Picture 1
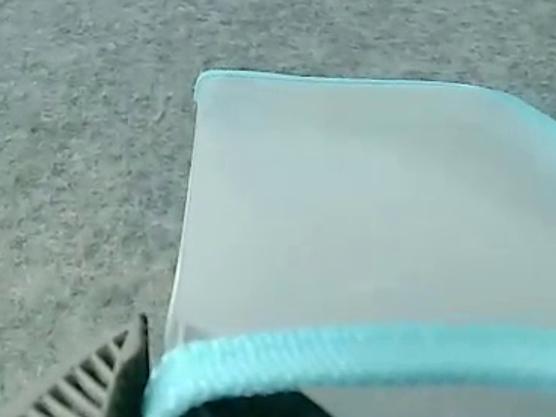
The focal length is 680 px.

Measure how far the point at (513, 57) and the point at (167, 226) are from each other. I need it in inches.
~6.1 in

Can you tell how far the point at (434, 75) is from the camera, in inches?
Estimated at 10.9 in.

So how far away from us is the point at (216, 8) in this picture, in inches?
Looks like 12.3 in.

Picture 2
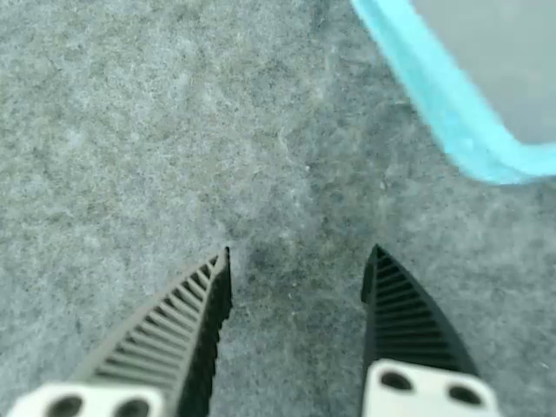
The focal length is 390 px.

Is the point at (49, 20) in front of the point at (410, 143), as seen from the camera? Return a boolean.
false

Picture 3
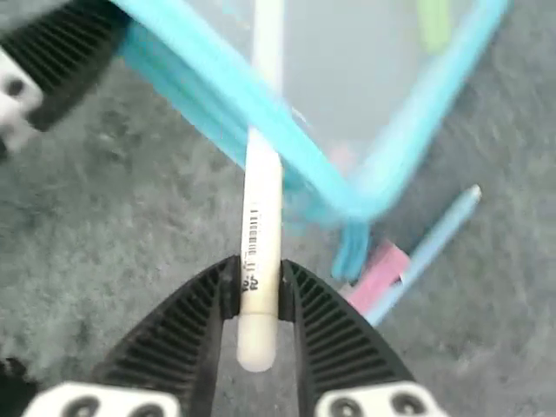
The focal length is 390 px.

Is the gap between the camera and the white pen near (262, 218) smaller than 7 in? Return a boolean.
true

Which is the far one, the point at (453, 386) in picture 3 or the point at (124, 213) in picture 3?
That would be the point at (453, 386) in picture 3.

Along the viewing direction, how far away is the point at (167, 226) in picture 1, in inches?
Its depth is about 9.0 in.

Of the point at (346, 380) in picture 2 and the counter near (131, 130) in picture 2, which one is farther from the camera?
I think the counter near (131, 130) in picture 2.

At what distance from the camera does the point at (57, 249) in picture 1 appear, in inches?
8.9 in.

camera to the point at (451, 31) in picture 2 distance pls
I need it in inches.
The camera is 6.9 in from the point at (451, 31) in picture 2.

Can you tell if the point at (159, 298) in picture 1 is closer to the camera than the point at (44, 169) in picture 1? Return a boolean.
true

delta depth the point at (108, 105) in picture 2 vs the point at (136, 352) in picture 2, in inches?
Roughly 3.7 in.

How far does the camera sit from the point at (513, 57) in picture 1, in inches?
I'd estimate 11.1 in.

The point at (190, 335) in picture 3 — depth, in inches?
That's 3.7 in.

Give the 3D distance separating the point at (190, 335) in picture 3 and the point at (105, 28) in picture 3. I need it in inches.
About 4.2 in.

